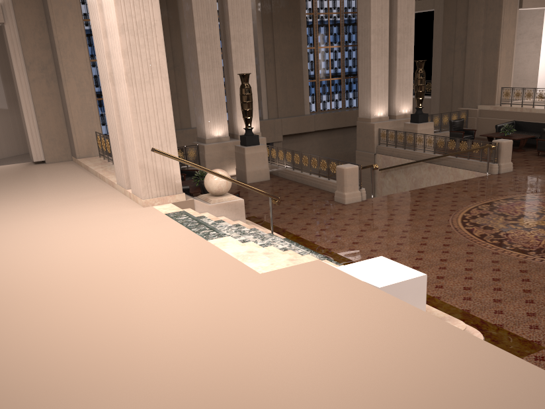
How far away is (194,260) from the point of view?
22.9ft

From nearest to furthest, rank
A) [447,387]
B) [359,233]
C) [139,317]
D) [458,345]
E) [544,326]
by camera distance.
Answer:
[447,387] < [458,345] < [139,317] < [544,326] < [359,233]

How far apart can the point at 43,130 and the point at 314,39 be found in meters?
14.6

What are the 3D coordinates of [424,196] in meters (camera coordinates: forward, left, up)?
(13.41, -3.48, 0.17)

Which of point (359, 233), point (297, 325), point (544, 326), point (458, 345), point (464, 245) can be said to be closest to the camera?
point (458, 345)

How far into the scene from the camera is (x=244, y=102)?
15908 millimetres

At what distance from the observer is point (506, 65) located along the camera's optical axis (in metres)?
21.0

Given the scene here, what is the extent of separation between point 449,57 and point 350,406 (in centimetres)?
2113

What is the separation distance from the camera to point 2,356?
4.84 m

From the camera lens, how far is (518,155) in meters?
17.7

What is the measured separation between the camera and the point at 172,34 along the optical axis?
22931 mm

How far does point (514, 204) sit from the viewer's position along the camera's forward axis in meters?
12.3

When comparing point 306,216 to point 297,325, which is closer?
point 297,325

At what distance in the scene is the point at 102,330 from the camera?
5.21 m

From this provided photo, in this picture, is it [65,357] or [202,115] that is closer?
[65,357]

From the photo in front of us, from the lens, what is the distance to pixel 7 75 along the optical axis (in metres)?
21.2

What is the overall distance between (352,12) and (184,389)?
25.3m

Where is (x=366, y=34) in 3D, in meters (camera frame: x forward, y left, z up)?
(19.20, -2.97, 5.26)

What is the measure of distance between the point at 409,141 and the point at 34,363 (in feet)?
49.9

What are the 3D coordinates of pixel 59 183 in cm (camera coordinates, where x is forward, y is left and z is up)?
(1241, 442, 41)

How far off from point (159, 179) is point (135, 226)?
1403mm

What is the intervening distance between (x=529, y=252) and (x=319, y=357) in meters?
6.22

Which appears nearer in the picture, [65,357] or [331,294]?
[65,357]
